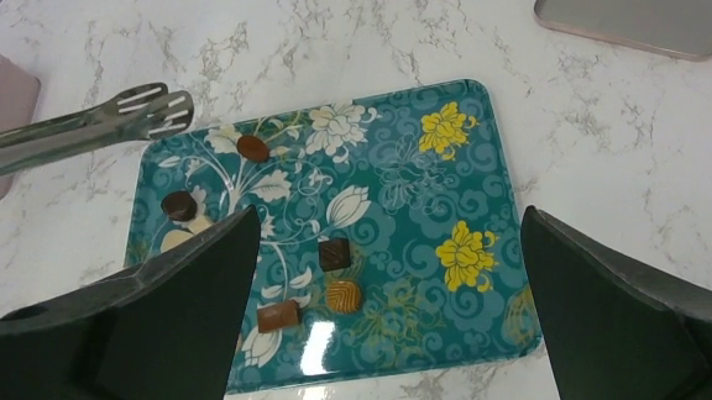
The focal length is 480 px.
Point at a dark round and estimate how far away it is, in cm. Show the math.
Pixel: (179, 205)
Edges: (161, 206), (197, 206)
Apparent size = 197 − 161 = 36 px
True size ≈ 3.5 cm
Distance from the camera = focal length × true size / apparent size = 480 × 3.5 / 36 = 46.7 cm
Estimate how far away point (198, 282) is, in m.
0.104
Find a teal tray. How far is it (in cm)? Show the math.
Pixel: (399, 172)
Edges: (298, 112), (348, 378)
Apparent size = √((348 − 298)² + (378 − 112)²) = 271 px
True size ≈ 26.7 cm
Distance from the camera = focal length × true size / apparent size = 480 × 26.7 / 271 = 47.3 cm
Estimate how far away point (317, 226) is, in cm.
45.8
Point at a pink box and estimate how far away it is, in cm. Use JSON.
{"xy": [20, 88], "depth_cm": 59.3}
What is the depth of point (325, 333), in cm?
41.3
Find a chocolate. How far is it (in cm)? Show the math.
Pixel: (334, 251)
Edges: (319, 254), (350, 254)
Apparent size = 350 − 319 = 31 px
True size ≈ 2.8 cm
Distance from the camera = focal length × true size / apparent size = 480 × 2.8 / 31 = 43.4 cm
